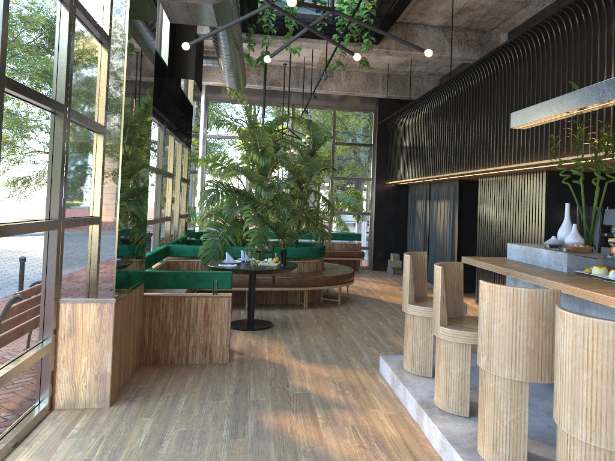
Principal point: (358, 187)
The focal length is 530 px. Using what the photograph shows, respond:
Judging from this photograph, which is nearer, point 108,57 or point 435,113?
point 108,57

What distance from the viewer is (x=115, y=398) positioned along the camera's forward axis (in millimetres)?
3999

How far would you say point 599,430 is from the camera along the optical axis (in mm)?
2016

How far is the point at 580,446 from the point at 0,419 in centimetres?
316

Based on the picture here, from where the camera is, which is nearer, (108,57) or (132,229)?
(108,57)

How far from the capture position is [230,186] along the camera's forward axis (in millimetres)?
8417

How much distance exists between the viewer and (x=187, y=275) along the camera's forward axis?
4.95 m

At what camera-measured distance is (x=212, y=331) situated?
495 cm

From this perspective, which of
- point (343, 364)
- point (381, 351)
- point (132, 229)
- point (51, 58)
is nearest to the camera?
point (51, 58)

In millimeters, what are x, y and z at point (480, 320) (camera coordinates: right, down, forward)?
(688, 746, 2991)

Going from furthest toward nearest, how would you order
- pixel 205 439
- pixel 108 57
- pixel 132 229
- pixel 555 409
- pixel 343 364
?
pixel 343 364 → pixel 132 229 → pixel 108 57 → pixel 205 439 → pixel 555 409

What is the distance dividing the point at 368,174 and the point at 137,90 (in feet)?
28.2

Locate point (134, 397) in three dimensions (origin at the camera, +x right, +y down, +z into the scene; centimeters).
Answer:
(-170, 159, 405)

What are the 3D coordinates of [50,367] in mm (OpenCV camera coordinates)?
(-2143, 1252, 3711)

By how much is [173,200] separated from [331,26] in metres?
3.47

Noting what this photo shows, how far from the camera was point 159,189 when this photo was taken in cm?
767

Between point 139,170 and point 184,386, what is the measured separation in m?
1.82

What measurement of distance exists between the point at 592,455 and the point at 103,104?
3.69m

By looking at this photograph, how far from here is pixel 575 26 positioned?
521 centimetres

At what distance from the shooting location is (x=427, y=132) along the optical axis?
31.7 ft

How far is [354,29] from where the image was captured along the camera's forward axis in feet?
26.2

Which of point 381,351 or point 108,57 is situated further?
point 381,351

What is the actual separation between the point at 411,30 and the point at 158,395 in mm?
6493
